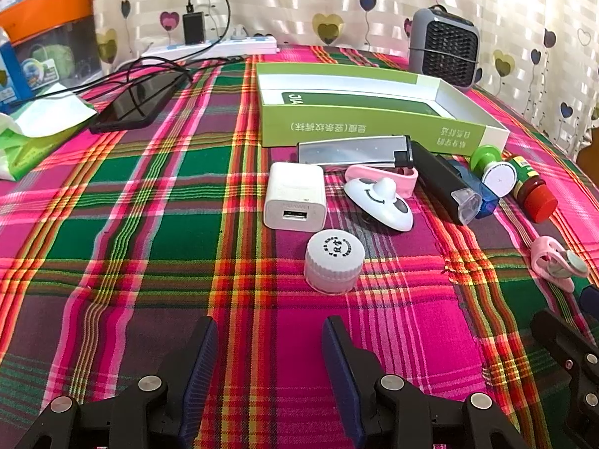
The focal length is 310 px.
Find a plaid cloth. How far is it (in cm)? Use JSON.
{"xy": [85, 268], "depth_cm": 15.0}
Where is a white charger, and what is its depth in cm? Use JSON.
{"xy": [295, 205], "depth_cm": 15.6}
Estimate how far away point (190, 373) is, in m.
0.081
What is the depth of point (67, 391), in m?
0.103
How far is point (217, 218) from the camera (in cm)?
17.5
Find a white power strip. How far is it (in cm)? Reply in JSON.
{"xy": [253, 44], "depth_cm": 46.6}
